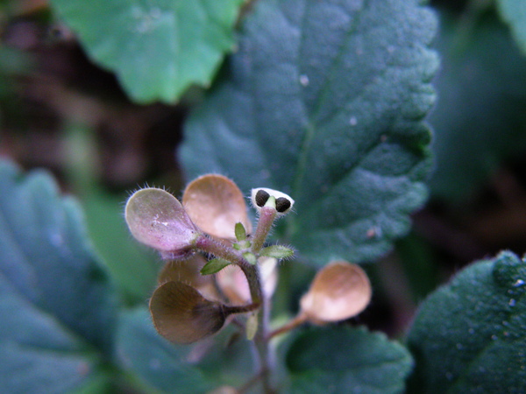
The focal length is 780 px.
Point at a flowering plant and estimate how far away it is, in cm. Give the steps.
Pixel: (245, 260)
Edges: (125, 213), (351, 316)
Size in the image = √((351 − 125)² + (316 − 213)²) = 248 px
Actual size ≈ 2.5 cm
Depth = focal length × actual size / size in the image = 780 × 2.5 / 248 = 7.9 cm
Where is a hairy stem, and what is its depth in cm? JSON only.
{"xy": [263, 228], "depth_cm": 7.2}
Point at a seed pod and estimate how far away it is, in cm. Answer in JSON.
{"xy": [185, 313], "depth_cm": 7.5}
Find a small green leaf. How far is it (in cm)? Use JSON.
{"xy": [277, 251], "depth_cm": 7.3}
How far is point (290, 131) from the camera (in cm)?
10.1
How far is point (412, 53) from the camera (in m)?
0.091
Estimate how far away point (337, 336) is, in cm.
9.4
